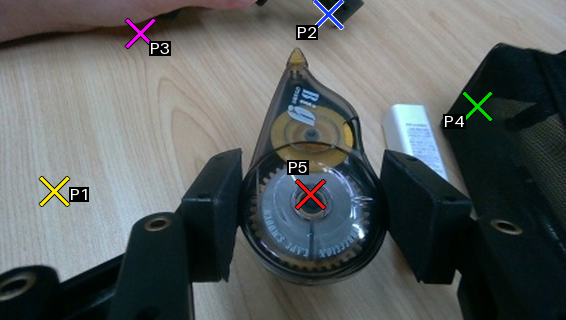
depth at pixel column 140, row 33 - 0.210 metres.
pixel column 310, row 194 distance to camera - 0.085 metres.
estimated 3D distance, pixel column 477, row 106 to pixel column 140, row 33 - 0.221 metres.
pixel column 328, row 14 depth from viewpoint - 0.210 metres.
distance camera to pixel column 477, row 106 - 0.145 metres.
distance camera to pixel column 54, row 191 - 0.148 metres.
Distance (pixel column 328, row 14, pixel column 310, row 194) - 0.172 metres.
